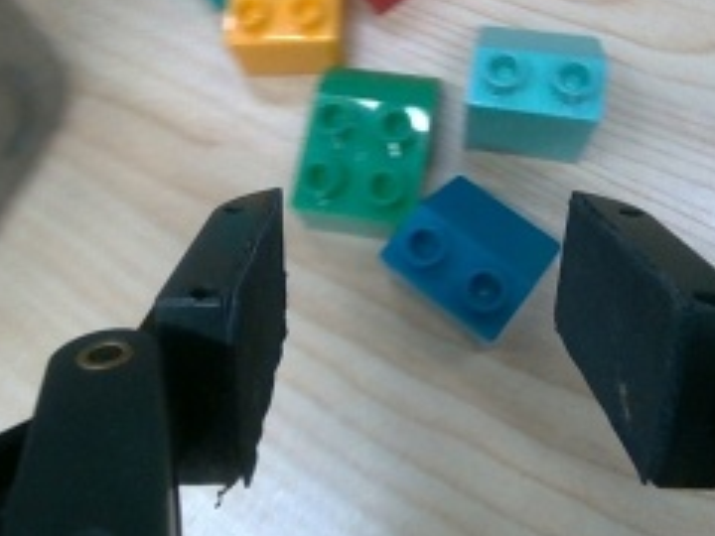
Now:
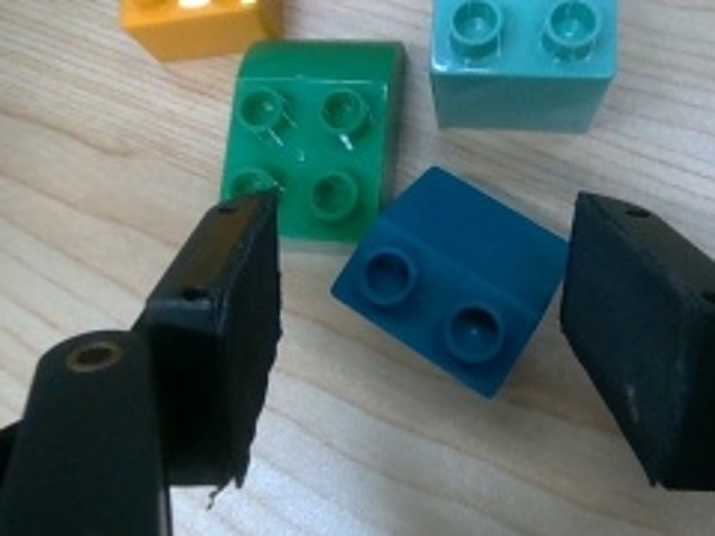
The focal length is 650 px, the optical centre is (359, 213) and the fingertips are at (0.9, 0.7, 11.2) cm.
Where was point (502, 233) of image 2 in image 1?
[508, 227]
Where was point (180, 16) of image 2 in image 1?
[272, 41]
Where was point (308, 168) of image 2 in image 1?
[364, 166]
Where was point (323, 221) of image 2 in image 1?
[374, 205]
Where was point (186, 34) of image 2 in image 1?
[273, 55]
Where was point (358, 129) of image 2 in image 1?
[407, 140]
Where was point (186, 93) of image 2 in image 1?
[262, 101]
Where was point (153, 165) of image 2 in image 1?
[231, 155]
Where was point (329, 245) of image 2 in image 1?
[376, 223]
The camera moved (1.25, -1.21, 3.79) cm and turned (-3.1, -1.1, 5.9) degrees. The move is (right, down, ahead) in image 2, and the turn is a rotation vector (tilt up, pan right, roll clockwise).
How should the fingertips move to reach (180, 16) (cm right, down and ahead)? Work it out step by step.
In image 1: (272, 41)
Lens distortion: small
With the camera's turn undone = (272, 41) rotated by (3.1, 1.1, -5.9) degrees = (264, 13)
Shift in x = 264 − 180 = 84 px
Pixels from centre = 264 − 359 = -95 px
Depth = (focal length × move right − pixels from centre × move ahead) / shift = (650 × 1.25 − (-95) × 3.79) / 84 = (812.5 − (-360.05)) / 84 = 1172.55 / 84 = 14.0 cm
Right of the camera = (x − centre x) × depth / focal length = (180 − 359) × 14.0 / 650 = -3.9 cm
Down from the camera = (y − centre y) × depth / focal length = (16 − 213) × 14.0 / 650 = -4.2 cm
Offset = (right, down, depth) − fingertips = (-3.9, -4.2, 14.0) − (0.9, 0.7, 11.2) = (-4.8, -4.9, 2.8) cm
Is that point where the fingertips would close? no
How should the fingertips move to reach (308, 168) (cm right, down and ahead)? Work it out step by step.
In image 1: (364, 166)
Lens distortion: small
With the camera's turn undone = (364, 166) rotated by (3.1, 1.1, -5.9) degrees = (370, 130)
Shift in x = 370 − 308 = 62 px
Pixels from centre = 370 − 359 = 11 px
Depth = (focal length × move right − pixels from centre × move ahead) / shift = (650 × 1.25 − 11 × 3.79) / 62 = (812.5 − 41.69) / 62 = 770.81 / 62 = 12.4 cm
Right of the camera = (x − centre x) × depth / focal length = (308 − 359) × 12.4 / 650 = -1.0 cm
Down from the camera = (y − centre y) × depth / focal length = (168 − 213) × 12.4 / 650 = -0.9 cm
Offset = (right, down, depth) − fingertips = (-1.0, -0.9, 12.4) − (0.9, 0.7, 11.2) = (-1.9, -1.6, 1.2) cm
Is that point where the fingertips would close? no
